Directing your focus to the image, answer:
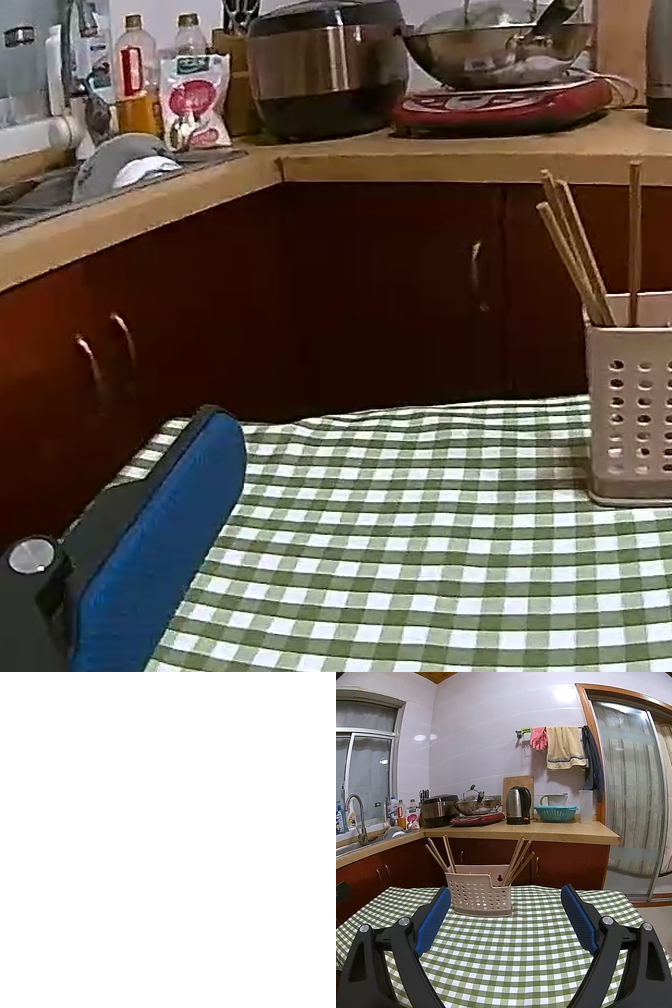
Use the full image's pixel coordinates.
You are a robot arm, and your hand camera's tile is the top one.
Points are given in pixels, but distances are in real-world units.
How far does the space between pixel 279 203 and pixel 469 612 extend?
0.756 metres

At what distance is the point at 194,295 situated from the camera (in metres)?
0.901

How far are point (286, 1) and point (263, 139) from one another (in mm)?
572

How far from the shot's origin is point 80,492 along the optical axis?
756 mm

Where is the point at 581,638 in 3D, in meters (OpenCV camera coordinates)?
(0.129, 0.183, 0.348)

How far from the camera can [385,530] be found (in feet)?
1.573

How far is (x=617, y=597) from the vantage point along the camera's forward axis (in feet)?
1.207

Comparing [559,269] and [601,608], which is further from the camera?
[559,269]

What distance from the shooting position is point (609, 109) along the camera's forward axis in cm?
107.6

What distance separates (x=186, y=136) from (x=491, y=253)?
2.094ft

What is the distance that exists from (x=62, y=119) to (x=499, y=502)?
1085mm

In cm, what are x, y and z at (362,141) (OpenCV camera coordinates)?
(3.7, -29.6, 100.5)

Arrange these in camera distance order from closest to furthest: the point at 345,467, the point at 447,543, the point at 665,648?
the point at 665,648 → the point at 447,543 → the point at 345,467

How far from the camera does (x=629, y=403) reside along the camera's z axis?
16.15 inches

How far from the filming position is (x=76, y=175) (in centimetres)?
105.5

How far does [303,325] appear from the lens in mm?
1109

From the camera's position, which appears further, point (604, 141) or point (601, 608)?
point (604, 141)

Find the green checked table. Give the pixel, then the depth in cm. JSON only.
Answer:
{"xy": [502, 654], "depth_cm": 35.3}
